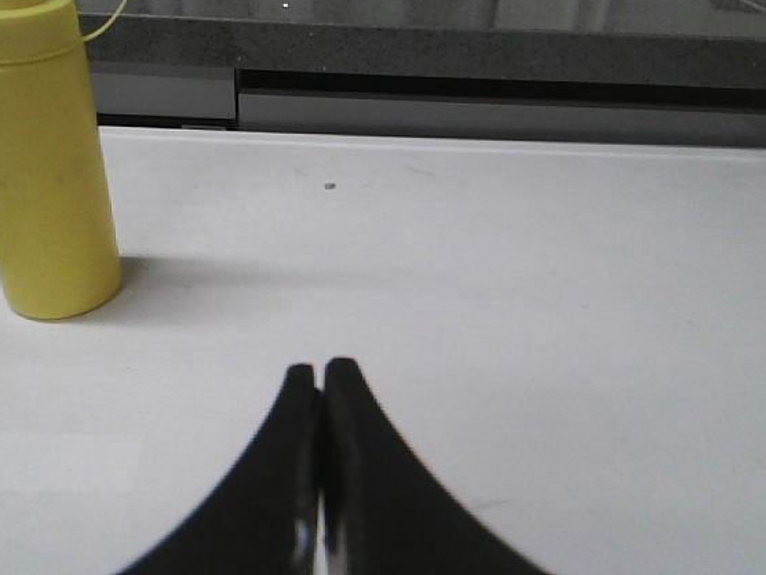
* **move to the bottle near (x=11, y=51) in tool frame:** Left by 0.134 m, then up by 0.040 m, then forward by 0.195 m
